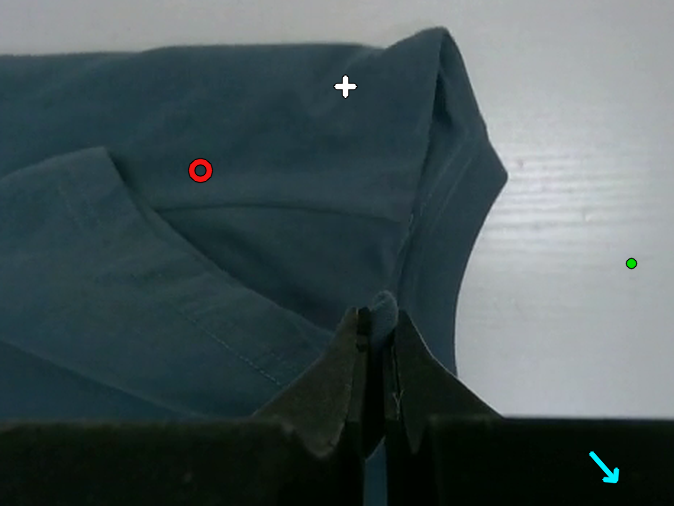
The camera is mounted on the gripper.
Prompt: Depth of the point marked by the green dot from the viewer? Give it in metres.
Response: 0.257

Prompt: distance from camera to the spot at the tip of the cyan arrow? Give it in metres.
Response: 0.031

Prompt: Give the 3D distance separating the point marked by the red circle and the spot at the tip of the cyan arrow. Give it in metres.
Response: 0.238

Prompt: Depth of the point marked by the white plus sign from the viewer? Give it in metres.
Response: 0.247

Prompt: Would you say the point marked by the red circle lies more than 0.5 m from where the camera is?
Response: no

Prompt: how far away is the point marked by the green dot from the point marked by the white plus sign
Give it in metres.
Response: 0.156

